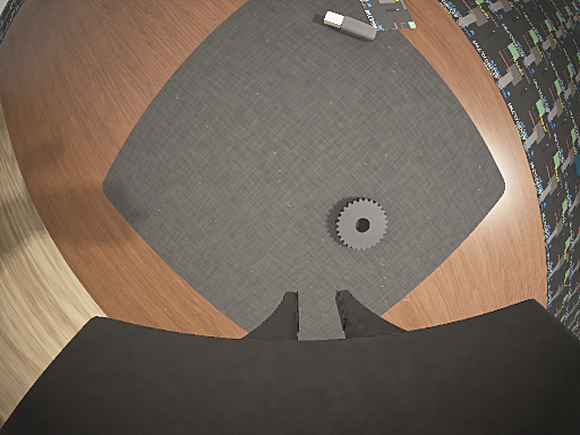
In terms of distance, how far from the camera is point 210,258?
0.26 metres

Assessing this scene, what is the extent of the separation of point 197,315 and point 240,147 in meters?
0.22

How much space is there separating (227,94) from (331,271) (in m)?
0.22

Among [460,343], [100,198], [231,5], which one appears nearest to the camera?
[460,343]

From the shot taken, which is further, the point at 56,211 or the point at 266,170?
the point at 56,211

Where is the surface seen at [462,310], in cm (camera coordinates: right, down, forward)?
(25.4, 13.7, 27.0)

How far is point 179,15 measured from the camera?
0.615 ft

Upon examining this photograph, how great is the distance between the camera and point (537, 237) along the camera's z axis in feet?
0.77

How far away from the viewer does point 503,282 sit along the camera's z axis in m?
0.26

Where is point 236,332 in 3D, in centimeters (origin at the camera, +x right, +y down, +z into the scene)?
(-7.2, 15.3, 29.0)

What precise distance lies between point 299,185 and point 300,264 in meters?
0.09

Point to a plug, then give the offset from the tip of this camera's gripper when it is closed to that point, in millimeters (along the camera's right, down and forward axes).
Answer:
[351,26], offset (49, -220, 79)

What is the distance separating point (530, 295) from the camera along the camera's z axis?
0.26 meters

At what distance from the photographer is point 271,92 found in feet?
0.69

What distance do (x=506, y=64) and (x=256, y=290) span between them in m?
1.63

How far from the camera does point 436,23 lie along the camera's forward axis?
176 millimetres

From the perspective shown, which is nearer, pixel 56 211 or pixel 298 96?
pixel 298 96

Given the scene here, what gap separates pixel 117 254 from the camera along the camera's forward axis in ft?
0.89

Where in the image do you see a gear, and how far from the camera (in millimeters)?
(354, 215), 230 millimeters
